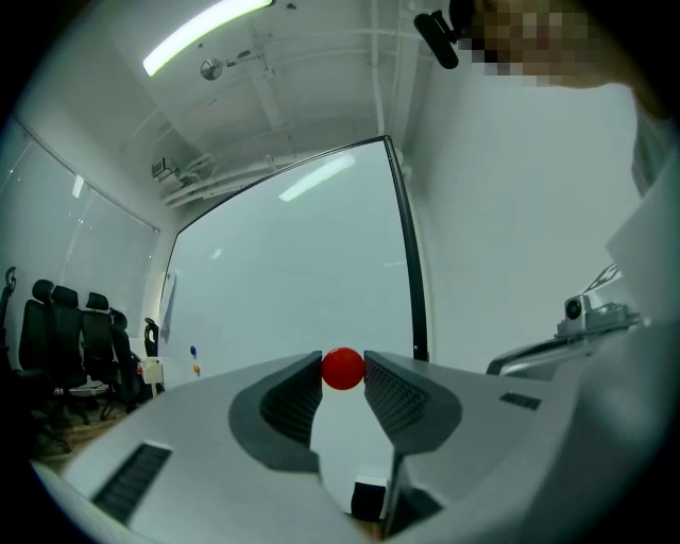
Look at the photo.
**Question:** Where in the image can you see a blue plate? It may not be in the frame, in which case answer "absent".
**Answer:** absent

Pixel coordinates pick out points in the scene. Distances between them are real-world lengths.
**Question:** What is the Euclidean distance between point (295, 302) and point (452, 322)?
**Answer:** 142.6 cm.

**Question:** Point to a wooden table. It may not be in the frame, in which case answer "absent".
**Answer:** absent

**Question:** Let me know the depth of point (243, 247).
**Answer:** 39.8 cm.

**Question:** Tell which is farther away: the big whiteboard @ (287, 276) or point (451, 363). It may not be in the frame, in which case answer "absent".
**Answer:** Point (451, 363).

